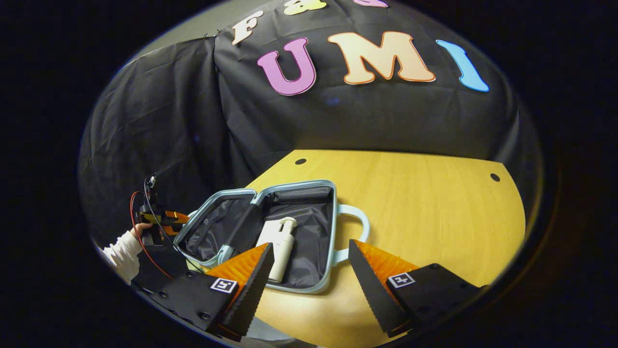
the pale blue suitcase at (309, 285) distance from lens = 23 centimeters
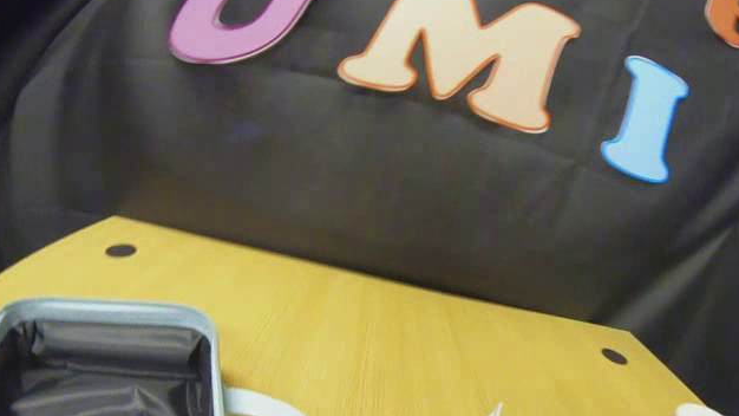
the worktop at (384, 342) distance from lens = 43 centimeters
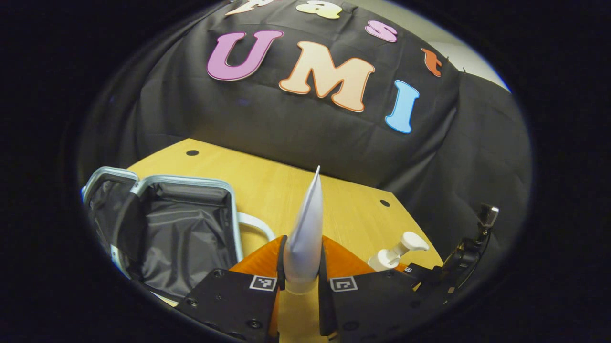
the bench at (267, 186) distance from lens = 47 centimeters
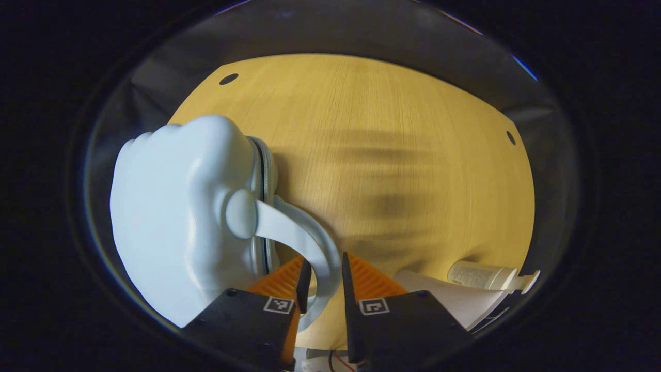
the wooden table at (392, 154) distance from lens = 22 centimeters
